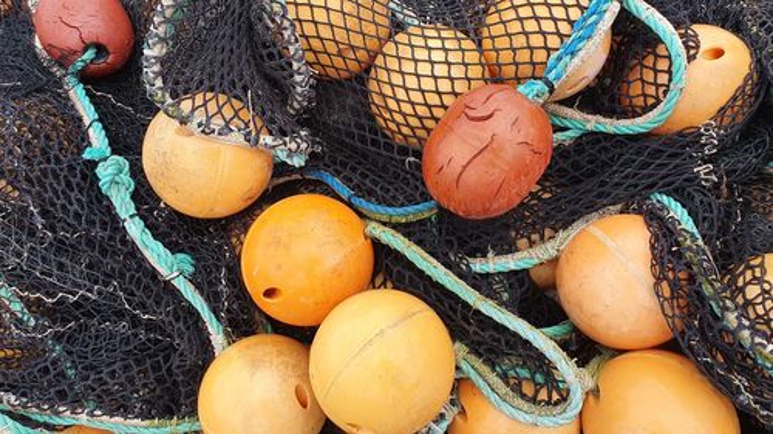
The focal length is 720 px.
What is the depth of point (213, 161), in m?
1.255
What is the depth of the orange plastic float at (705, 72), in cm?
127.3
